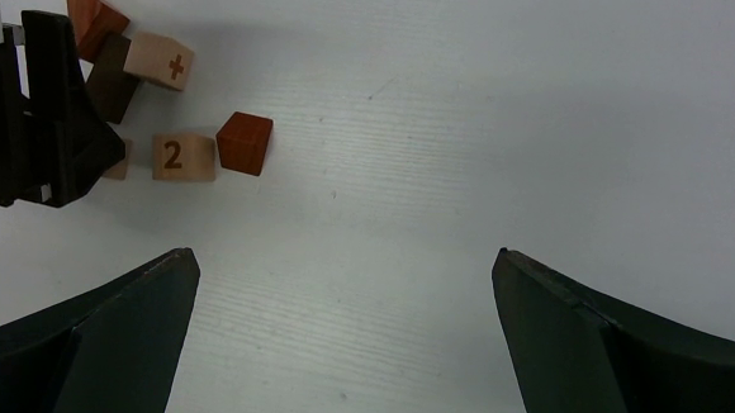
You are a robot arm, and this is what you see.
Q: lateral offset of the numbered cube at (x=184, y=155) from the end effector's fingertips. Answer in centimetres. That's 10.2 centimetres to the left.
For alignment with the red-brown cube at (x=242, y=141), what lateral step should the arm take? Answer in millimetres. About 65 millimetres to the left, I think.
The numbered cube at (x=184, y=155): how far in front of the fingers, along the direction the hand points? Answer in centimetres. About 14.4 centimetres.
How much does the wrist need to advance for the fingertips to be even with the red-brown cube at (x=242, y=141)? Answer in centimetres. Approximately 15.3 centimetres.
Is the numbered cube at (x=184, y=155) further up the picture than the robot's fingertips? Yes.
